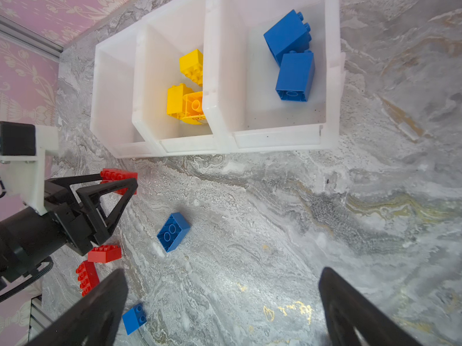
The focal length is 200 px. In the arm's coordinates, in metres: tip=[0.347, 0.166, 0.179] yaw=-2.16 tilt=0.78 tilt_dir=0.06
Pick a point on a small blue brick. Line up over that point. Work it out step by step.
Small blue brick: pixel (135, 316)
Spot straight below the gripper: (289, 229)
Gap right in the picture ≈ -0.260 m
Gap up in the picture ≈ -0.156 m
Picture right, in the arm's axes = (cos(yaw), sin(yaw)) = (cos(-2.16), sin(-2.16)) = (-0.556, -0.831)
Picture up, in the arm's axes = (-sin(yaw), cos(yaw)) = (0.831, -0.556)
Move = gap right * picture right + gap up * picture up = -0.260 * (-0.556, -0.831) + (-0.156) * (0.831, -0.556) = (0.015, 0.303) m
Goal = tip + move = (0.347, 0.166) + (0.015, 0.303) = (0.362, 0.469) m
Distance to move = sqrt(0.015^2 + 0.303^2) = 0.303 m
Lined up to begin with (within 0.02 m)? 0.303 >= 0.02, so no
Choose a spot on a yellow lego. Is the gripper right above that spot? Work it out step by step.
Yellow lego: pixel (178, 91)
Spot straight below the gripper: (289, 229)
Gap right in the picture ≈ -0.144 m
Gap up in the picture ≈ 0.183 m
Picture right, in the arm's axes = (cos(yaw), sin(yaw)) = (cos(-2.16), sin(-2.16)) = (-0.556, -0.831)
Picture up, in the arm's axes = (-sin(yaw), cos(yaw)) = (0.831, -0.556)
Move = gap right * picture right + gap up * picture up = -0.144 * (-0.556, -0.831) + 0.183 * (0.831, -0.556) = (0.232, 0.018) m
Goal = tip + move = (0.347, 0.166) + (0.232, 0.018) = (0.579, 0.184) m
Distance to move = sqrt(0.232^2 + 0.018^2) = 0.233 m
Lined up (within 0.02 m)? 0.233 >= 0.02, so no
